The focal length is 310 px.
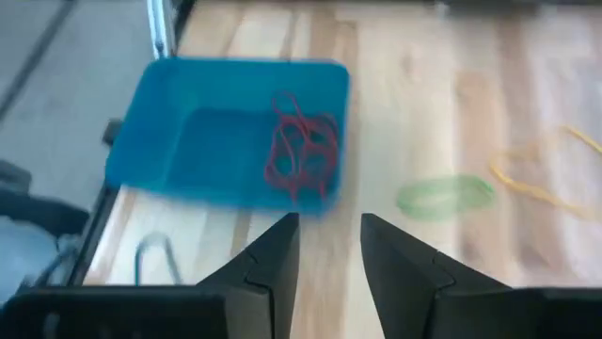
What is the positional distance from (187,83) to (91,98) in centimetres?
148.2

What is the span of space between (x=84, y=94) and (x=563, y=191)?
1.795 m

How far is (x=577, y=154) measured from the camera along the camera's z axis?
0.881 feet

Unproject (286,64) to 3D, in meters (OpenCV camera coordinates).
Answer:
(-0.014, -0.090, 0.260)

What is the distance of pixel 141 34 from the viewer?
158.5 centimetres

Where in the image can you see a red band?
[300,150]

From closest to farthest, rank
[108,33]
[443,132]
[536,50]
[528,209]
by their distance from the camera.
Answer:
[528,209], [443,132], [536,50], [108,33]

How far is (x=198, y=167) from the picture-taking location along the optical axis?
0.302 m

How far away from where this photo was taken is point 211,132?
1.033 feet

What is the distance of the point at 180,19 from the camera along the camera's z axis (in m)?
0.383

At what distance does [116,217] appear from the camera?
0.293 meters

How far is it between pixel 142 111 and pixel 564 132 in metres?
0.380

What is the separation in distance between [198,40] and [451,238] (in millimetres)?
350

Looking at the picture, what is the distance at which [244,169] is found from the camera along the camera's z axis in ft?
0.971

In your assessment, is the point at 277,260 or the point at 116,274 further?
the point at 116,274

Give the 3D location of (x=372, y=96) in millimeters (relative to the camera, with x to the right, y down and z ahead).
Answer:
(72, -77, 315)

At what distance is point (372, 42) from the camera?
1.123 feet

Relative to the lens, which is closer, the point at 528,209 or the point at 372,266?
the point at 372,266
